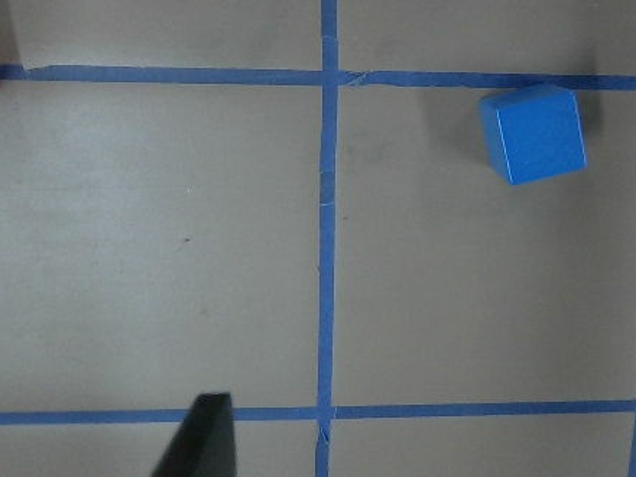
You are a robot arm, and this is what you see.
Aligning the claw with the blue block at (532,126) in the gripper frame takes 8 cm to the right and 5 cm up.
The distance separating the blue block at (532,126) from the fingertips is 26 cm.
